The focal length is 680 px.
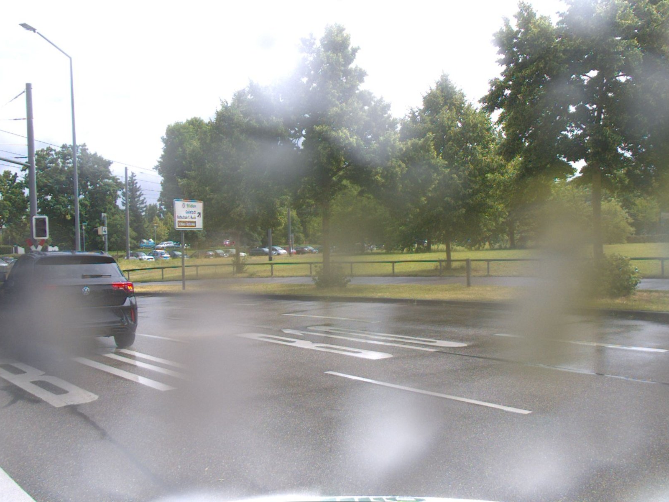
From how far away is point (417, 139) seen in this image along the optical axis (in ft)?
97.8

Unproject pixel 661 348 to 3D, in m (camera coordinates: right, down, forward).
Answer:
(4.74, 1.35, 9.80)

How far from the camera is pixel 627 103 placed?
1600cm

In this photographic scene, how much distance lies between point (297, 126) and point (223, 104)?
46.2 ft

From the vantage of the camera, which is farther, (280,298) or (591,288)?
(280,298)

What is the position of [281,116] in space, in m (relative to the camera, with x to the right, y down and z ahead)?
(-1.81, -4.34, 22.85)

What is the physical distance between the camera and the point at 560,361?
29.1 ft

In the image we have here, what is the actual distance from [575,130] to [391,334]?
891 cm

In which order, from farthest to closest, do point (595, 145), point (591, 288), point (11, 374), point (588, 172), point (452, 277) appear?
point (452, 277) → point (588, 172) → point (591, 288) → point (595, 145) → point (11, 374)

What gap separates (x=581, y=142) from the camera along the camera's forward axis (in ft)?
57.6

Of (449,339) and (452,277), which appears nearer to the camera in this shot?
(449,339)

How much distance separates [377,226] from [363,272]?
3752 centimetres

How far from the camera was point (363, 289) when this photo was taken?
23782 mm

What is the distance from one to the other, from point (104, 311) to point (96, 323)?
0.20 metres

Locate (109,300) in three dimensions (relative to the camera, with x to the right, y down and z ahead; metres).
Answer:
(-3.32, 0.69, 9.97)

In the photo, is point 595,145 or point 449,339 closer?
point 449,339

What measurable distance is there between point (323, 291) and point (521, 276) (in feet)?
27.4

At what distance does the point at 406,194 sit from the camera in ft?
81.4

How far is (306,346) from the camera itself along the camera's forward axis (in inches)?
428

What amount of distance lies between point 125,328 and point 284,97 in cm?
1520

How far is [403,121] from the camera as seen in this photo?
30089 millimetres

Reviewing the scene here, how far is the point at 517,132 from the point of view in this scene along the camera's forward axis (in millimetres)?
18204

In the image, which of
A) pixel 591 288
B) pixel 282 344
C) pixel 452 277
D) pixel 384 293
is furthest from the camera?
pixel 452 277
